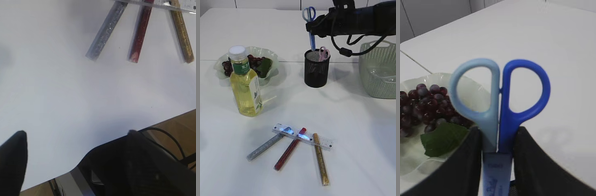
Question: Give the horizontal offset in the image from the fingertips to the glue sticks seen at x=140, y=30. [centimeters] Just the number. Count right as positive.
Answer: 10.6

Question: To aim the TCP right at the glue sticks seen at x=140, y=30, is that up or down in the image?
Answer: up

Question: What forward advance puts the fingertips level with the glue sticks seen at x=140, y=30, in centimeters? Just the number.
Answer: 24.3

